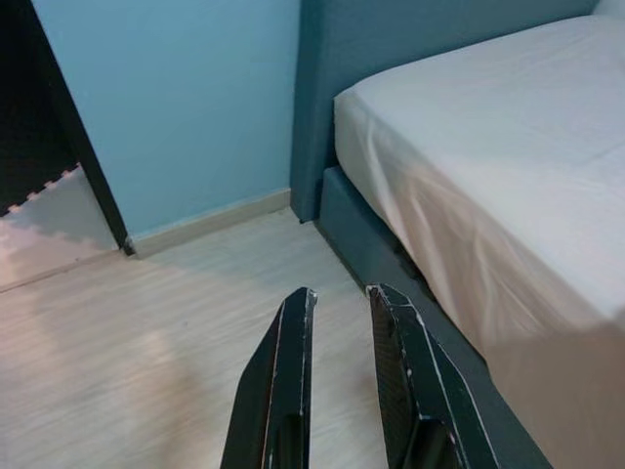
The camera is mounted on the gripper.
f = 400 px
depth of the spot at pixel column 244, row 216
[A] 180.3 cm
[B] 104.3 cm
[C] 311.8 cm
[B]
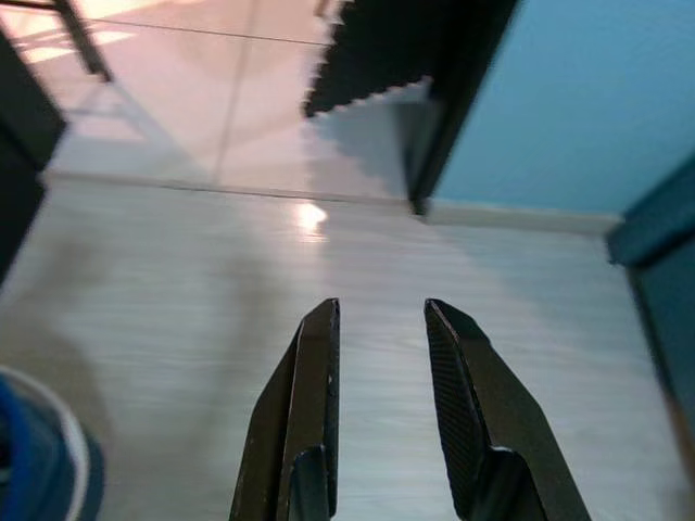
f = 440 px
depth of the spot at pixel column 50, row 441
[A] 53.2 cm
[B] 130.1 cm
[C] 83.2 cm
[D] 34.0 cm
[A]
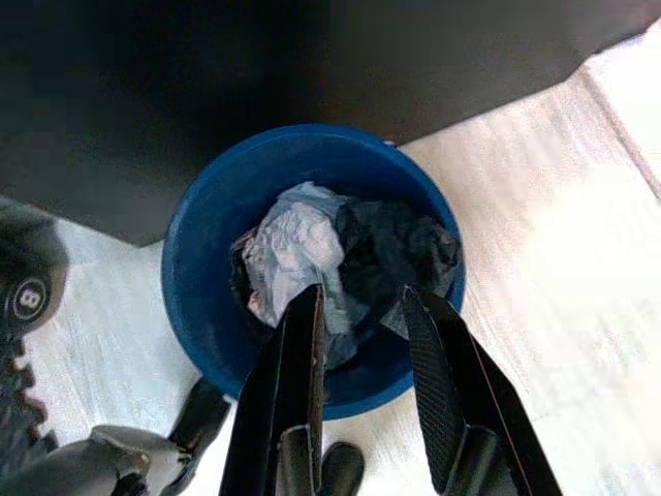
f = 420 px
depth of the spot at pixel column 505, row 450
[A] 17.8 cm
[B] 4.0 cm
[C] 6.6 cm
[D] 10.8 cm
[C]
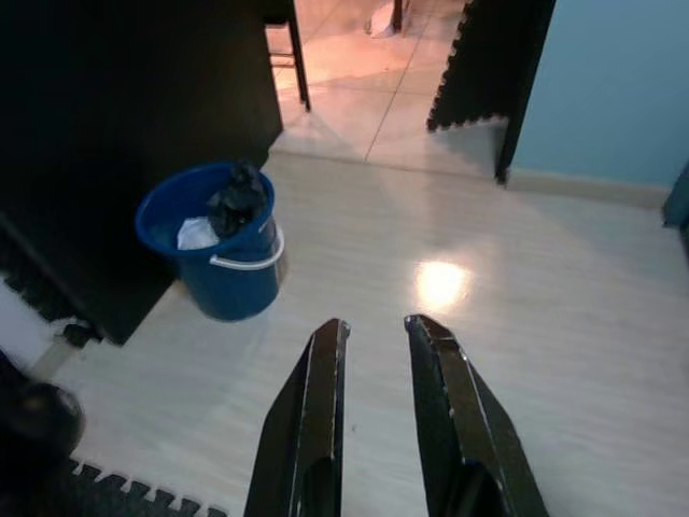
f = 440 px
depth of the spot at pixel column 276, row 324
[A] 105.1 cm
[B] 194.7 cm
[A]
